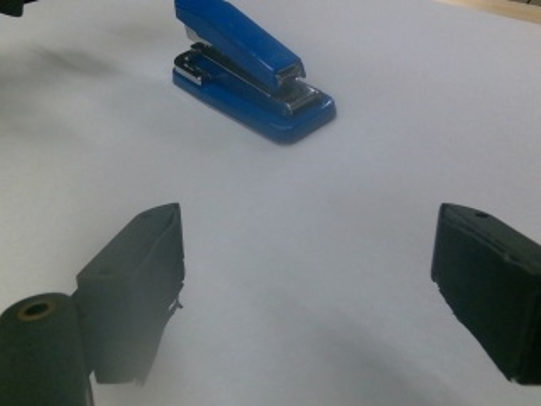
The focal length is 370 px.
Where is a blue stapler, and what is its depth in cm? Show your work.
Pixel: (239, 70)
Endpoints: (223, 110), (269, 35)
Span in pixels = sqrt((269 - 223)^2 + (110 - 35)^2) = 88 px
True span ≈ 5.4 cm
Distance from the camera = focal length * true span / span in pixels = 370 * 5.4 / 88 = 22.7 cm
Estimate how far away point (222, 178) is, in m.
0.203
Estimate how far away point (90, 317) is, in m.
0.065
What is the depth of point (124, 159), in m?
0.223
